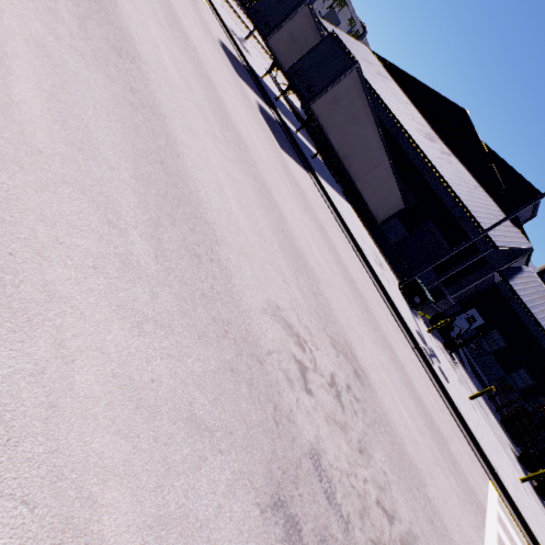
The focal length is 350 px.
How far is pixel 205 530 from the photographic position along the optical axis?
2715 mm

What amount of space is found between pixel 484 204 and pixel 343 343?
833 inches

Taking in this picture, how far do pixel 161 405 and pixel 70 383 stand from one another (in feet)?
2.59

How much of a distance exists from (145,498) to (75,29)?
24.1ft

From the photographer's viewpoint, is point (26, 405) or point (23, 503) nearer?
point (23, 503)

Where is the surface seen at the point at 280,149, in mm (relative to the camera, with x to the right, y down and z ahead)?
(398, -5177, 15497)

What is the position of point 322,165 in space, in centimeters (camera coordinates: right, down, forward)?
(337, -686, 2322)

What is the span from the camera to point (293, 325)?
20.5ft

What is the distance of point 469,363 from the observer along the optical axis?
26715mm

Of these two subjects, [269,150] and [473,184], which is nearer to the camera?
[269,150]

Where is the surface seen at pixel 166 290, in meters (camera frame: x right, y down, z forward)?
(-1.22, 0.22, 4.16)

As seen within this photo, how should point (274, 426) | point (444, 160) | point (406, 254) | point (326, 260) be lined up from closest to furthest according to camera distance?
1. point (274, 426)
2. point (326, 260)
3. point (444, 160)
4. point (406, 254)

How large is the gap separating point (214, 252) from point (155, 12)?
10.2 meters

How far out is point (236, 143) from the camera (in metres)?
10.4

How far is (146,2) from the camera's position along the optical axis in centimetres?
1161

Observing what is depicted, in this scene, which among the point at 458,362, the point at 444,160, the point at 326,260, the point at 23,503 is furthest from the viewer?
the point at 444,160

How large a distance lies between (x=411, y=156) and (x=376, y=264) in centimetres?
1729

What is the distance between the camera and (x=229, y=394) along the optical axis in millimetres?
3901

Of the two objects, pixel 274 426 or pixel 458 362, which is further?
pixel 458 362

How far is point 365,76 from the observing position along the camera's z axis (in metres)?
27.1

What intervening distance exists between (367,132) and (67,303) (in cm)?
2016

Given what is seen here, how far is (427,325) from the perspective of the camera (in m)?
20.5

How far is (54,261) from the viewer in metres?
3.24
